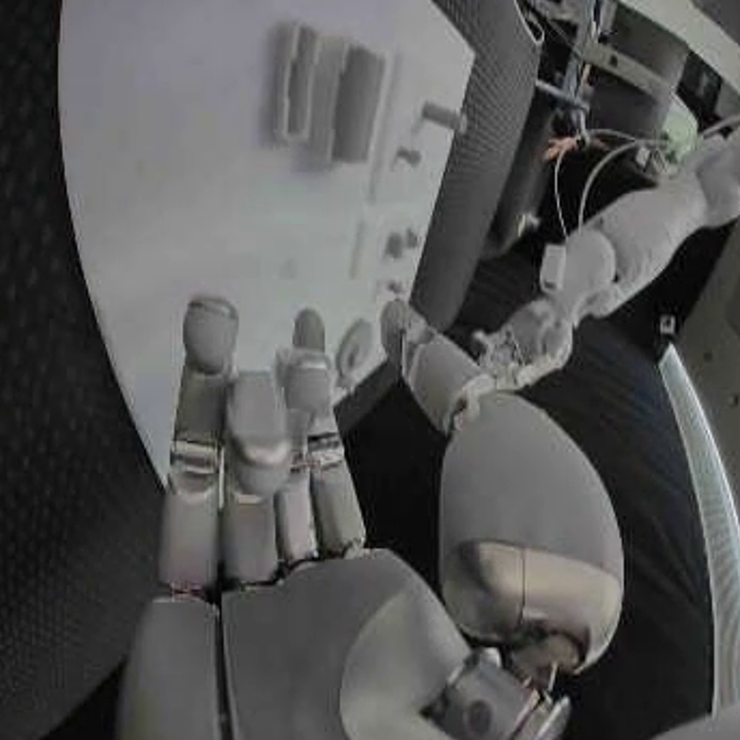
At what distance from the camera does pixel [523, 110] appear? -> It's about 52.4 centimetres away.
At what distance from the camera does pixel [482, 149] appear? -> It's about 43.7 centimetres away.
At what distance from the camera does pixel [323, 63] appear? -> It's about 14.1 centimetres away.
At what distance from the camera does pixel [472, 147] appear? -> It's about 39.8 centimetres away.
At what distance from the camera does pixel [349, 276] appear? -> It's about 28.6 centimetres away.
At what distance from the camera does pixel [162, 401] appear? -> It's about 15.7 centimetres away.
